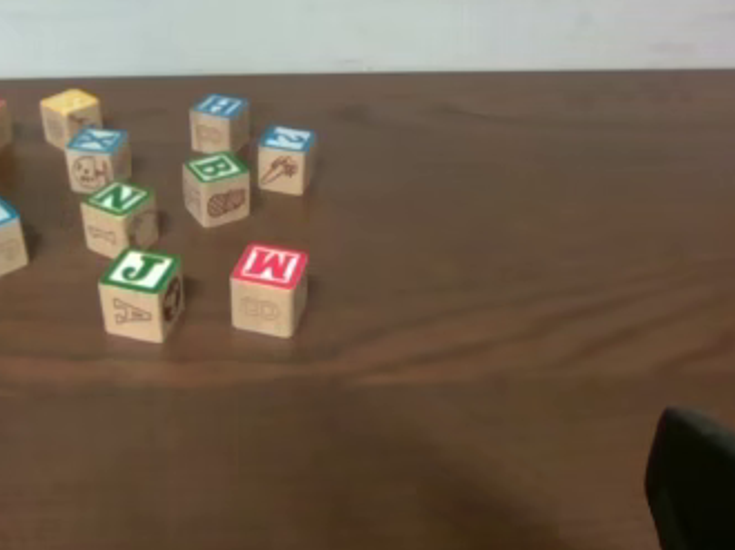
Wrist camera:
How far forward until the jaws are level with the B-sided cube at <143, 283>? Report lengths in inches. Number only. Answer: 8.4
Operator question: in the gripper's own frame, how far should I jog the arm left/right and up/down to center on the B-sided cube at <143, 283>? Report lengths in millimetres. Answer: left: 57, down: 90
